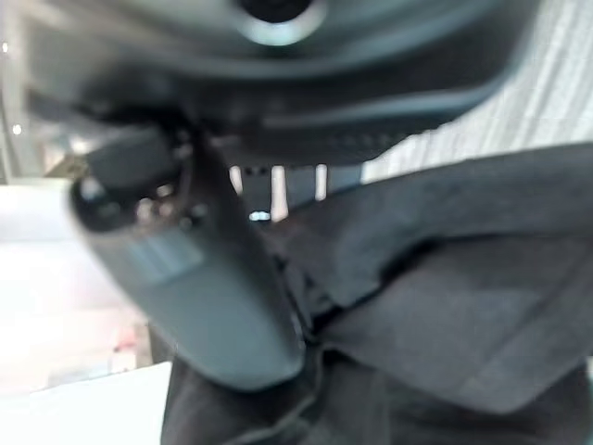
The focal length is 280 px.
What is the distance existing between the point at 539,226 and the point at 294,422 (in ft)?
0.577

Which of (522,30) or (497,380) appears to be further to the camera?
(497,380)

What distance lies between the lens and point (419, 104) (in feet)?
0.233

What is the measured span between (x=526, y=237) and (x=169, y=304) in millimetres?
195

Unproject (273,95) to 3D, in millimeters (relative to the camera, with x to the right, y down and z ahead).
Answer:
(-5, -32, 65)

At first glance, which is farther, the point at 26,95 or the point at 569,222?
the point at 569,222

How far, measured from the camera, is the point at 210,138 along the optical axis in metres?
0.073

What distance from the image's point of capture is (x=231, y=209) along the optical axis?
6.8cm

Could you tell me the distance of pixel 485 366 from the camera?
15.5 centimetres

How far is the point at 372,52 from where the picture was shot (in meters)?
0.060

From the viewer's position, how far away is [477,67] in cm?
6.7

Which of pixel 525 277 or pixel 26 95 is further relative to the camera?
pixel 525 277

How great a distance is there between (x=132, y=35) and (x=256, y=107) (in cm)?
2.7

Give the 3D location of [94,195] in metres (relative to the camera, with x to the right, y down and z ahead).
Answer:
(-0.044, -0.008, 0.062)

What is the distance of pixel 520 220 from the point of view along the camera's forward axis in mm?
166

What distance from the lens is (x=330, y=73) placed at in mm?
62

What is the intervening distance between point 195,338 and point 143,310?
1.5 cm

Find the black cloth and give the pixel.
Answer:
(444, 305)
